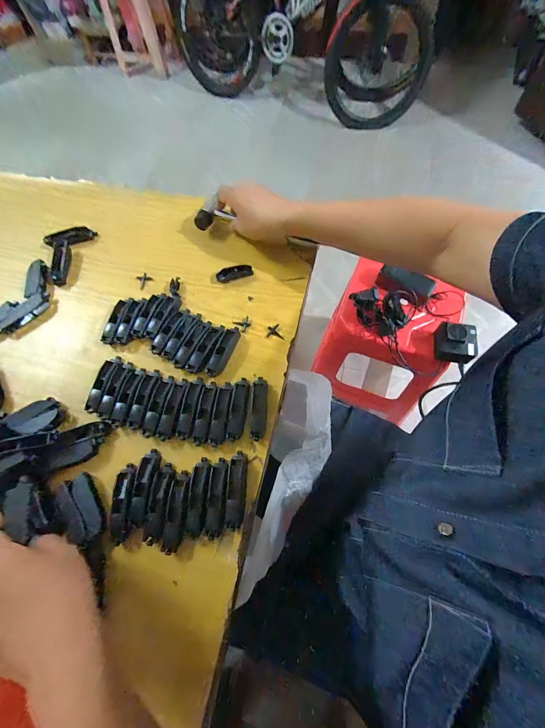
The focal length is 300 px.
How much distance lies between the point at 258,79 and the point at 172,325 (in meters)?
2.546

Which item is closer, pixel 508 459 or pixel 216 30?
pixel 508 459

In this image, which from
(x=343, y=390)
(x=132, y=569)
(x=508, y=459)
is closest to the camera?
(x=508, y=459)

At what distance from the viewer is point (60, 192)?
52.1 cm

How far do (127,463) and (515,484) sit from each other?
34.3 centimetres

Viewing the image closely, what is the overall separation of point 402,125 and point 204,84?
1.412m

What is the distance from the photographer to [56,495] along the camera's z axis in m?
0.309

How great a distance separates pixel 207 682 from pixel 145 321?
36.7 cm

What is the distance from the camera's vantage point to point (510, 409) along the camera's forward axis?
196mm

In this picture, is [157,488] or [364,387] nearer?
[157,488]

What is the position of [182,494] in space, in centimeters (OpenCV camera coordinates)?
(-9.4, 13.5, 31.1)

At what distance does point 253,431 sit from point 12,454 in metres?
0.253

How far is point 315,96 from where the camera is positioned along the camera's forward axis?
6.555ft

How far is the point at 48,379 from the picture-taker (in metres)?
0.385

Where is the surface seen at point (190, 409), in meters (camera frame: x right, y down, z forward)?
(-0.095, 0.052, 0.346)

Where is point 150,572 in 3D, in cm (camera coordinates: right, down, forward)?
(-11.9, 20.3, 29.3)

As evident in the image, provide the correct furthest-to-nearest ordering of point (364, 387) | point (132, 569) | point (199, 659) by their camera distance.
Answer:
point (364, 387) → point (132, 569) → point (199, 659)

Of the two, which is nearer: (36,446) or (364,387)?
(36,446)

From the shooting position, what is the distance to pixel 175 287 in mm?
419

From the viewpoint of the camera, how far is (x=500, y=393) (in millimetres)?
202

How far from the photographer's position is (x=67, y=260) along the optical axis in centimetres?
45.9

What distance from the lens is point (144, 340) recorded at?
15.53 inches

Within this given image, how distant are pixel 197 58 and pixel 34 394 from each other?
8.654ft
